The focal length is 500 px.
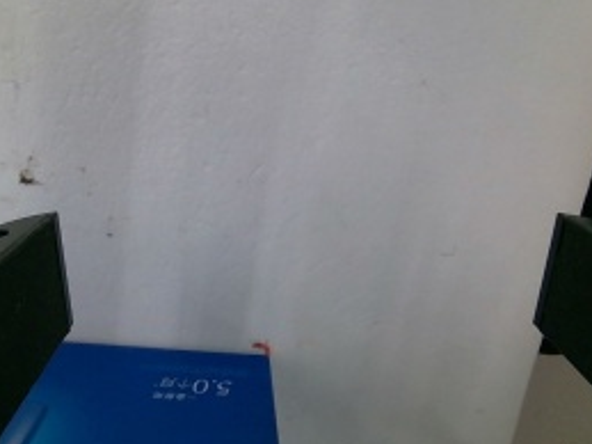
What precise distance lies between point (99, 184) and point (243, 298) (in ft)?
0.277

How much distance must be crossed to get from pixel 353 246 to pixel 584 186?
0.112 m

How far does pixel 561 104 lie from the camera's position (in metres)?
0.229

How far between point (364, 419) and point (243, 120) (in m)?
0.167

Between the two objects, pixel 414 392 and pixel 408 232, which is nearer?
pixel 408 232

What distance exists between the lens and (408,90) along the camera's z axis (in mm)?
218

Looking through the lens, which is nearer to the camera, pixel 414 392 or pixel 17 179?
pixel 17 179

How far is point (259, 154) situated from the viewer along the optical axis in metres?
0.217

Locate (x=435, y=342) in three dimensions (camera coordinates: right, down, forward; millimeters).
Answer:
(70, 61, 256)

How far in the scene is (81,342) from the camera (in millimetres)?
231

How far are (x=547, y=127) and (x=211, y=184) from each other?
15.3cm

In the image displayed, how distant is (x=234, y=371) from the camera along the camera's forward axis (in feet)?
0.745

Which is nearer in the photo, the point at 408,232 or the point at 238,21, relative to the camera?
the point at 238,21

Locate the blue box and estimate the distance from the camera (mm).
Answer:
(152, 426), 185 mm

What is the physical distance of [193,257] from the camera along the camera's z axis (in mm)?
227

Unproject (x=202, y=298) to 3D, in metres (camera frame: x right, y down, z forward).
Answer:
(-0.045, 0.036, 0.233)

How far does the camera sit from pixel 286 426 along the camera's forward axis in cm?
25.9

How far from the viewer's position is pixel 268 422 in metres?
0.198
